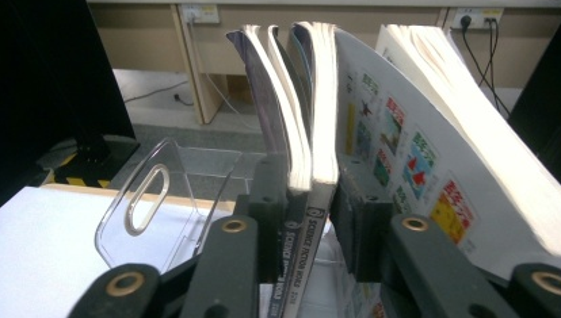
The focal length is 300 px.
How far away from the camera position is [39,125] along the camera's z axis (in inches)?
52.91

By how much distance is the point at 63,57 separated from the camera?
1185 mm

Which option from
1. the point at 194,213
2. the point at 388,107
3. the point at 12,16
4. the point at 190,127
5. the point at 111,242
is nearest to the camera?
the point at 388,107

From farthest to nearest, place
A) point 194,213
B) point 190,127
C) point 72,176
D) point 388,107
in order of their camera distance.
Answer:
point 190,127 → point 72,176 → point 194,213 → point 388,107

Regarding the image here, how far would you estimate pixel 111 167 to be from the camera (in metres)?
1.436

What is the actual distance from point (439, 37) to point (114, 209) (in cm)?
27.9

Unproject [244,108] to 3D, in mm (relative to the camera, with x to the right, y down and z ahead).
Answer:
(-231, -324, 1906)

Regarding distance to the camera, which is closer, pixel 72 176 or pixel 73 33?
pixel 73 33

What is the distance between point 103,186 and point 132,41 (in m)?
0.749

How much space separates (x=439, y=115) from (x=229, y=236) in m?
0.100

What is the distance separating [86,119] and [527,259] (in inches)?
64.89

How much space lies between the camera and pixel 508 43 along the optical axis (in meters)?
1.233

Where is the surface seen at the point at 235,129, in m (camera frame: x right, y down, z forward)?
(-0.266, -0.175, 1.732)

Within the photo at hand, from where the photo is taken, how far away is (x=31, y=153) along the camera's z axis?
133.5 centimetres

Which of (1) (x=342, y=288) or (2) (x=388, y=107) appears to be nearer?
(2) (x=388, y=107)

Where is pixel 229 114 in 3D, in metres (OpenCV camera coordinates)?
(-0.320, -0.282, 1.862)

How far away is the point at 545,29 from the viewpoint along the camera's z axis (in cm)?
117.7

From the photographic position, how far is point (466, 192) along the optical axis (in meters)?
0.105

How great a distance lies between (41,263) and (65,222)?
0.208 feet

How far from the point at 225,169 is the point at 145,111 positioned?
5.906 feet

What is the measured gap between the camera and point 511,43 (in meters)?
1.231

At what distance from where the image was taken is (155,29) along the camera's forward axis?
1448mm

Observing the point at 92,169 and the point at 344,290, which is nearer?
the point at 344,290
